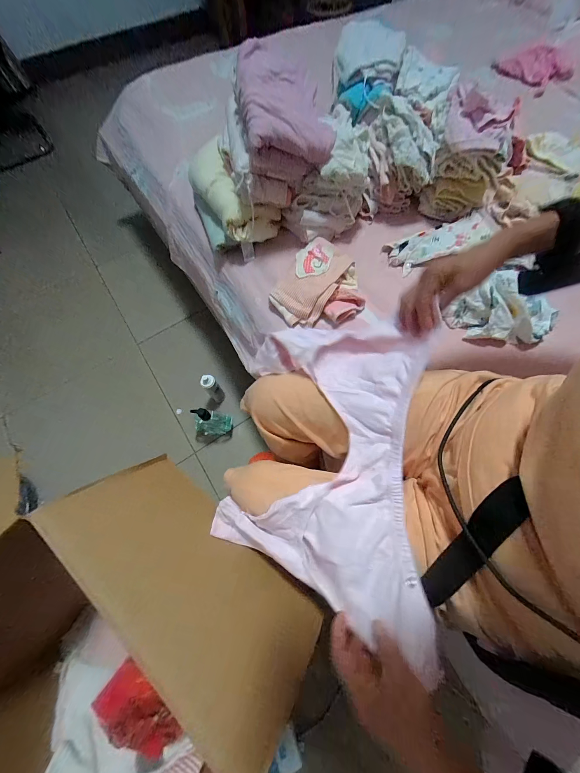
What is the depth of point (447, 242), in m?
0.57
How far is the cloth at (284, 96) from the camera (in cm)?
49.6
